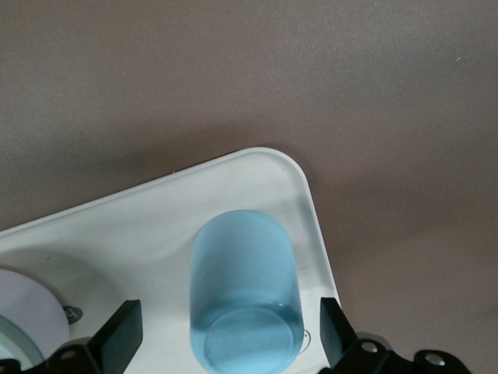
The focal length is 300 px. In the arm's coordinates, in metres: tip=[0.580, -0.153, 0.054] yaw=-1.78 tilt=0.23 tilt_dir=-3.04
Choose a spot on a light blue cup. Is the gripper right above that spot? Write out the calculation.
Light blue cup: pixel (246, 315)
Going straight down, the gripper lands at: (232, 304)
Gap right in the image ~ 0.006 m
Gap up in the image ~ 0.014 m, after correcting for the viewing angle (in raw pixels, the point is below the landing spot)
Image right, in the arm's axes = (cos(yaw), sin(yaw)) = (cos(-1.78), sin(-1.78)) = (-0.208, -0.978)
Image up, in the arm's axes = (-sin(yaw), cos(yaw)) = (0.978, -0.208)
Move = gap right * image right + gap up * image up = 0.006 * (-0.208, -0.978) + 0.014 * (0.978, -0.208) = (0.012, -0.009) m
Target = tip + move = (0.580, -0.153) + (0.012, -0.009) = (0.592, -0.162) m
Distance to move = sqrt(0.012**2 + (-0.009)**2) = 0.015 m
Lined up (within 0.02 m)? 0.015 < 0.02, so yes
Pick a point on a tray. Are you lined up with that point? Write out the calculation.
Tray: pixel (104, 252)
Going straight down, the gripper lands at: (232, 304)
Gap right in the image ~ -0.091 m
Gap up in the image ~ 0.003 m
Image right, in the arm's axes = (cos(yaw), sin(yaw)) = (cos(-1.78), sin(-1.78)) = (-0.208, -0.978)
Image up, in the arm's axes = (-sin(yaw), cos(yaw)) = (0.978, -0.208)
Move = gap right * image right + gap up * image up = -0.091 * (-0.208, -0.978) + 0.003 * (0.978, -0.208) = (0.022, 0.088) m
Target = tip + move = (0.580, -0.153) + (0.022, 0.088) = (0.602, -0.065) m
Distance to move = sqrt(0.022**2 + 0.088**2) = 0.091 m
Lined up (within 0.02 m)? 0.091 >= 0.02, so no
